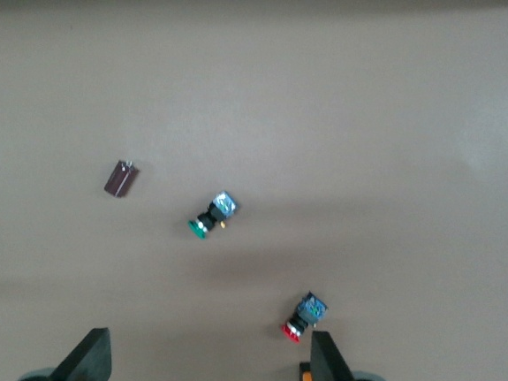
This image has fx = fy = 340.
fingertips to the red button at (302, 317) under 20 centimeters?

no

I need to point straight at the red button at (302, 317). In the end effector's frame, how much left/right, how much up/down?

right 12.0 centimeters / down 15.0 centimeters

